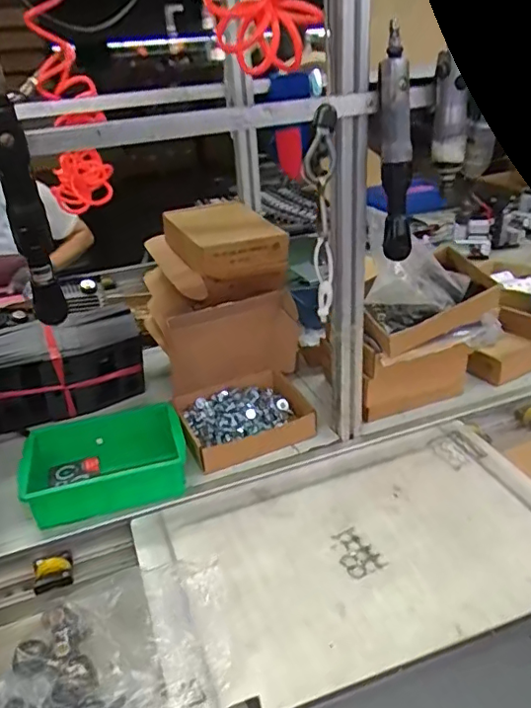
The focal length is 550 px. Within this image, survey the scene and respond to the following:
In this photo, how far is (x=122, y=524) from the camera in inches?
33.26

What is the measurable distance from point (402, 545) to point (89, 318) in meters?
0.75

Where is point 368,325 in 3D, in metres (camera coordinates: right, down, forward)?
(0.163, -0.045, 0.867)

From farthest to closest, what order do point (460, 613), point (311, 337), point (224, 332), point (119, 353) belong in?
1. point (311, 337)
2. point (119, 353)
3. point (224, 332)
4. point (460, 613)

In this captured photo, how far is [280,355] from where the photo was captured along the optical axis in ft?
3.41

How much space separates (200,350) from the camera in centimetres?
96.3

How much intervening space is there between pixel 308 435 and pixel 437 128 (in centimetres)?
52.4

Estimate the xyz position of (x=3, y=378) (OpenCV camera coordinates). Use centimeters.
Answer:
(-46.1, 4.4, 96.6)

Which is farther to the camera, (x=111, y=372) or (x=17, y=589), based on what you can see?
(x=111, y=372)

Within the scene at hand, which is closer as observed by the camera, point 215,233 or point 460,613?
point 460,613

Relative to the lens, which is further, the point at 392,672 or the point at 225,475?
the point at 225,475

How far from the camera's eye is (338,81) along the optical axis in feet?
2.38

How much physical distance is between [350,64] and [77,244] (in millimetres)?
1335

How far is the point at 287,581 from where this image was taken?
2.385ft

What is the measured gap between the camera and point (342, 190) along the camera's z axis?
2.552 feet

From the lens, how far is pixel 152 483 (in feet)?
2.78

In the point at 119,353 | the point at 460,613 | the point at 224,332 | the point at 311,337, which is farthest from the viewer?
the point at 311,337

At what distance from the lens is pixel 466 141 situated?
2.430 feet

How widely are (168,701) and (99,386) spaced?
613mm

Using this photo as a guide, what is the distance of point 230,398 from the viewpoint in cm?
103.4

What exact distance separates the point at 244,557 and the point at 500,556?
1.144 feet

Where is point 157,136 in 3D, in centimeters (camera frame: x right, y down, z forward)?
(-12.1, -24.3, 61.5)

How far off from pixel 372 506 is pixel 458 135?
537mm
